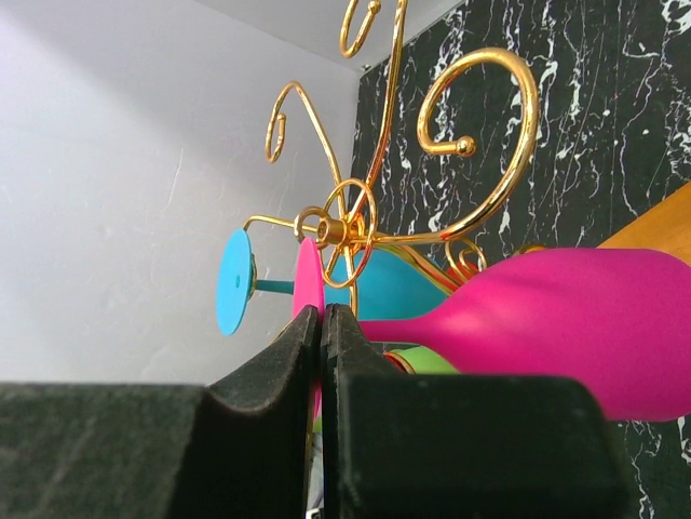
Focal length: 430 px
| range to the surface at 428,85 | 68.7 cm |
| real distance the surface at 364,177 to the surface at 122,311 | 47.9 cm |
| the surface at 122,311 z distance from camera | 66.9 cm |
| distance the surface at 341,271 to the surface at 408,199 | 40.0 cm |
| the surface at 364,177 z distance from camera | 81.1 cm |
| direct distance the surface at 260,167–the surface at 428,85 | 32.9 cm |
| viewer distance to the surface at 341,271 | 31.8 cm |
